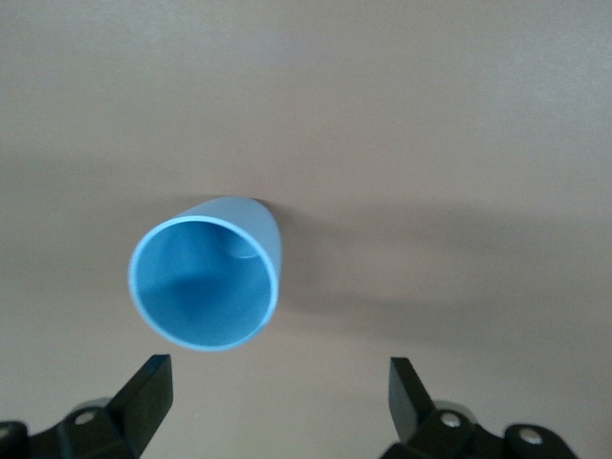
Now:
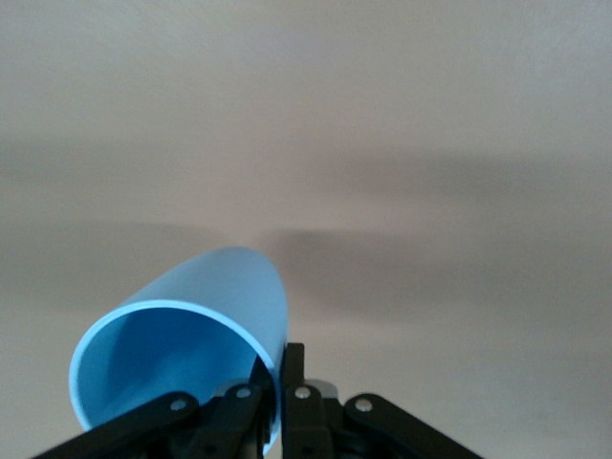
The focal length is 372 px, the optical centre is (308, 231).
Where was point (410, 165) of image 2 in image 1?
[389, 156]
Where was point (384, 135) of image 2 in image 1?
[365, 122]
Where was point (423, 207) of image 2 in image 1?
[399, 200]
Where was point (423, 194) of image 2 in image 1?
[400, 187]
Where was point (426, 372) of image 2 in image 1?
hidden
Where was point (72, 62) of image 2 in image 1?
[57, 20]
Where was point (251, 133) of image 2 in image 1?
[231, 109]
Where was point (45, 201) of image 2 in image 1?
[13, 161]
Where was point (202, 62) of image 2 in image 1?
[188, 33]
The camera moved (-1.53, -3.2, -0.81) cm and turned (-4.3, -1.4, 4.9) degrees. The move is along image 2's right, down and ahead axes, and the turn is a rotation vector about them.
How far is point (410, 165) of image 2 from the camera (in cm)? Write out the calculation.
In image 1: (389, 156)
Lens distortion: small
Corrected for the turn = (389, 156) rotated by (4.3, 1.4, -4.9) degrees = (392, 119)
Shift in y = 119 - 165 = -46 px
Pixels from centre = 119 - 231 = -112 px
Depth = (focal length × move down - pixels from centre × move ahead) / shift = (372 × (-3.2) - (-112) × (-0.81)) / (-46) = (-1190.4 - 90.72) / (-46) = -1281.12 / (-46) = 27.9 cm
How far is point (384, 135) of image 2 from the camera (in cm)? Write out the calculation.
In image 1: (365, 122)
Lens distortion: small
Corrected for the turn = (365, 122) rotated by (4.3, 1.4, -4.9) degrees = (365, 85)
Shift in y = 85 - 135 = -50 px
Pixels from centre = 85 - 231 = -146 px
Depth = (focal length × move down - pixels from centre × move ahead) / shift = (372 × (-3.2) - (-146) × (-0.81)) / (-50) = (-1190.4 - 118.26) / (-50) = -1308.66 / (-50) = 26.2 cm
